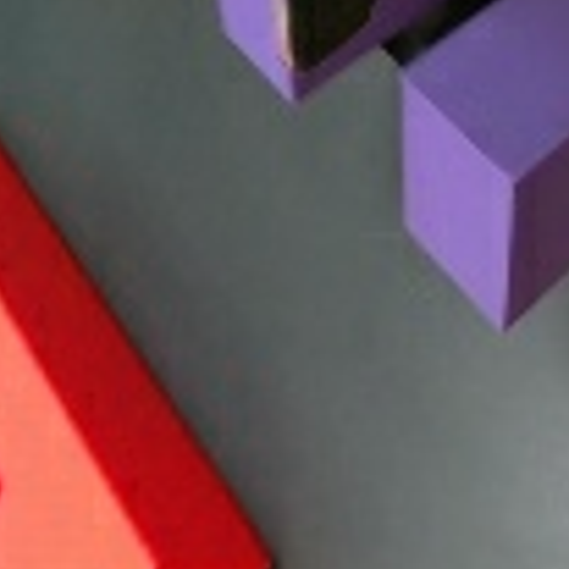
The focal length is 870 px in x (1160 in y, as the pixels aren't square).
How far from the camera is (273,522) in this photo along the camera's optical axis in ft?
0.929

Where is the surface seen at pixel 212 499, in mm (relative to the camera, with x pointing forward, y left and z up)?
(282, 22, -52)

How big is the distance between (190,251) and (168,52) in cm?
6.3

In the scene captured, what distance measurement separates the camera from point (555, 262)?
0.166 m

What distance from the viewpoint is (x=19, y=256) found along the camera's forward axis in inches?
12.99

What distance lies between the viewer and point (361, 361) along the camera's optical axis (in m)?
0.271

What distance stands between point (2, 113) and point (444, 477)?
0.830 feet

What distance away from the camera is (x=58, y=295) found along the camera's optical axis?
32.7cm

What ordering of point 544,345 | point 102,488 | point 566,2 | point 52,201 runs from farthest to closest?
point 52,201 > point 102,488 > point 544,345 > point 566,2

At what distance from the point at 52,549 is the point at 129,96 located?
147 mm

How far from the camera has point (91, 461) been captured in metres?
0.260

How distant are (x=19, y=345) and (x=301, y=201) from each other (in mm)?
95

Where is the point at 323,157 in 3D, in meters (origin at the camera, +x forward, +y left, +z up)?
(0.293, -0.014, 0.032)

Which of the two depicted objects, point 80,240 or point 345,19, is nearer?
point 345,19

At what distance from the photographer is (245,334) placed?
302 mm

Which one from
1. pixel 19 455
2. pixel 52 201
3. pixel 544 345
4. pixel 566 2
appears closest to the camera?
pixel 566 2

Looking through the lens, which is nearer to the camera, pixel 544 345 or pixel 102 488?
pixel 544 345

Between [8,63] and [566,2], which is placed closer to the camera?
[566,2]

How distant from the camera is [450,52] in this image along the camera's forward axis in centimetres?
16.3

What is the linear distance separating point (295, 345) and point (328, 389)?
1.8 cm

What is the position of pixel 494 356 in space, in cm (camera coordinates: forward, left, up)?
(24.3, -6.0, -1.5)

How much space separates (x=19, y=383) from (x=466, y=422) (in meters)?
0.139

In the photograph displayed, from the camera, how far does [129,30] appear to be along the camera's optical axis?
1.193 feet
